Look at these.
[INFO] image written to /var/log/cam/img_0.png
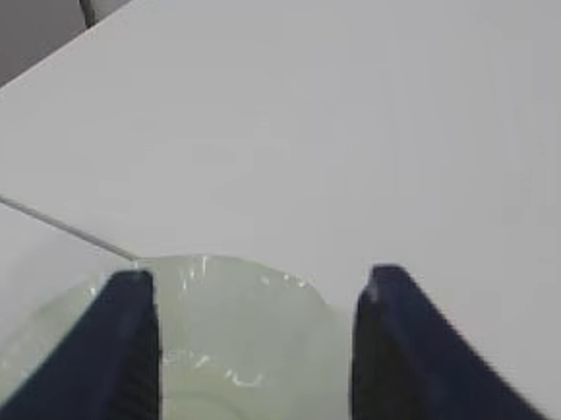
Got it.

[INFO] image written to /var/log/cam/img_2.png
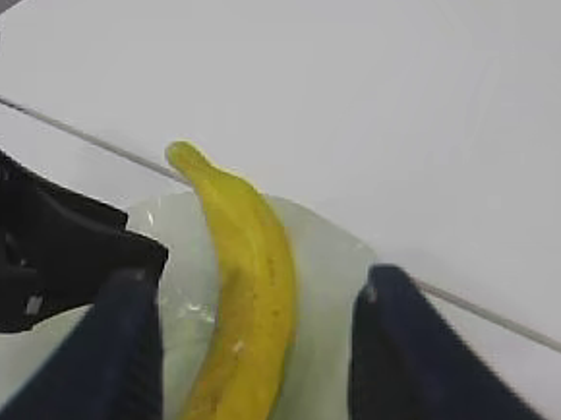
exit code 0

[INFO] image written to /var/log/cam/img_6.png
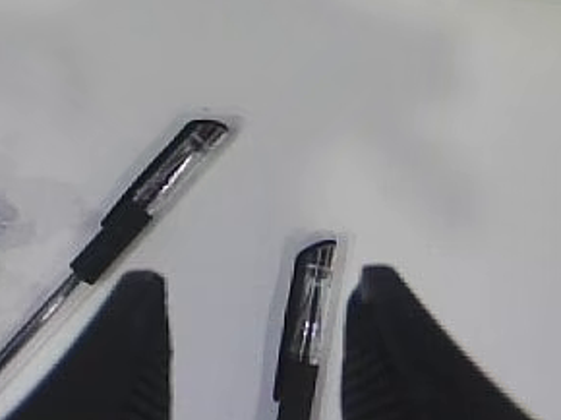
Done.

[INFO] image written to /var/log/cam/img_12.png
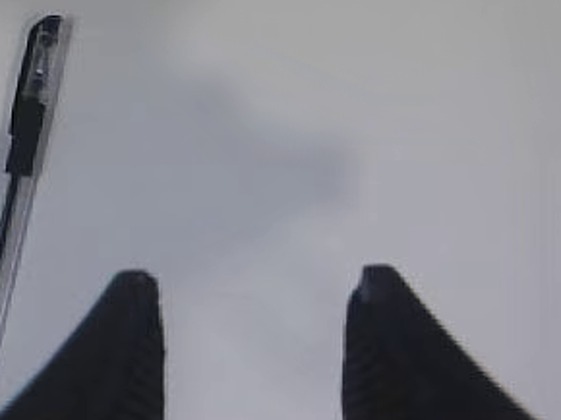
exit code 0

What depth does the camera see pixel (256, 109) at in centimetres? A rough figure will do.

39cm

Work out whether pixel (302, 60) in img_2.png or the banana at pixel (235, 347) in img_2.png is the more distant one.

pixel (302, 60) in img_2.png

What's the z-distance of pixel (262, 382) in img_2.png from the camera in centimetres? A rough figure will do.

47cm

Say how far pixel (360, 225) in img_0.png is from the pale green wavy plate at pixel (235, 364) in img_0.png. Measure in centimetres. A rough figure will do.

16cm

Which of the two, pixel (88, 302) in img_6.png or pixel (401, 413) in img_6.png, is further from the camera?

pixel (88, 302) in img_6.png

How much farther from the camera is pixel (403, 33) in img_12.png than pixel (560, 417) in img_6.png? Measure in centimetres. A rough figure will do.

9cm

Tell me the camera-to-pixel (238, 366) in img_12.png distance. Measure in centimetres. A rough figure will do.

37cm

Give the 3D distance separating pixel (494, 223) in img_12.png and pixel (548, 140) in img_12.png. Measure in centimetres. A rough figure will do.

4cm

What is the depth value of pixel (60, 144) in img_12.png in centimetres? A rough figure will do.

38cm

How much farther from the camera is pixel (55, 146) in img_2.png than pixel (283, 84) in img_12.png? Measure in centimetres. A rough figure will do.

32cm

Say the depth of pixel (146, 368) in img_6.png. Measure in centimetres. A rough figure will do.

10cm

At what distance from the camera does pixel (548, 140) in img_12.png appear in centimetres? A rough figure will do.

39cm

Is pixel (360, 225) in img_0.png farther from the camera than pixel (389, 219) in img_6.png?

yes

